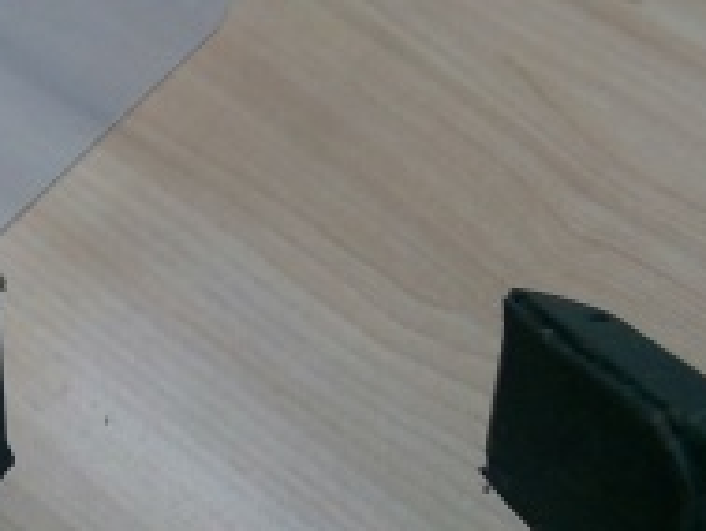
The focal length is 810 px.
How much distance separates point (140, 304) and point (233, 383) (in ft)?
0.113

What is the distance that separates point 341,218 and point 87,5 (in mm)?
115

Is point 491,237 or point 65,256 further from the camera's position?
point 491,237

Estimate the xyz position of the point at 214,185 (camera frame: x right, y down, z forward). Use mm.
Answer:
(-42, -25, 247)

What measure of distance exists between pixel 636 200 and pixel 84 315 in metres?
0.178

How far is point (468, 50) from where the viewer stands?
297mm

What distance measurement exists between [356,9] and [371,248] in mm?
96

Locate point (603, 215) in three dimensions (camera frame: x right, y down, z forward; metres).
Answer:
(0.076, -0.015, 0.276)

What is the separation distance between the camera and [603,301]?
0.261 metres

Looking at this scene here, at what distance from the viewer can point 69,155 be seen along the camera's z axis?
23.8cm

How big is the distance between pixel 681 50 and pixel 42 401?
25.4cm

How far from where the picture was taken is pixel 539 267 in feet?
0.857

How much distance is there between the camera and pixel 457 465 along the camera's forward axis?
0.737 ft

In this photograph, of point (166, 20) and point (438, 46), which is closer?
point (166, 20)

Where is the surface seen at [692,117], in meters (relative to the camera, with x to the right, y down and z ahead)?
(0.112, -0.050, 0.306)

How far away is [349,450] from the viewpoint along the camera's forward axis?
21.8cm

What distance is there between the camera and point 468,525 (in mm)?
218

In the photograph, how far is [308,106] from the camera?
0.269 meters

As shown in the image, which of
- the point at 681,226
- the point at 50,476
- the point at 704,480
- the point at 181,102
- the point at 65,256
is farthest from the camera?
the point at 681,226

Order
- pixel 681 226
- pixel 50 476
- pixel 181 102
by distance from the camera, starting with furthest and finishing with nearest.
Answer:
pixel 681 226 > pixel 181 102 > pixel 50 476

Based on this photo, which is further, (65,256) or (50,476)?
(65,256)

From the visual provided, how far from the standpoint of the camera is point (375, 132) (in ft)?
0.888

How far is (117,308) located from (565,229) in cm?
14.0
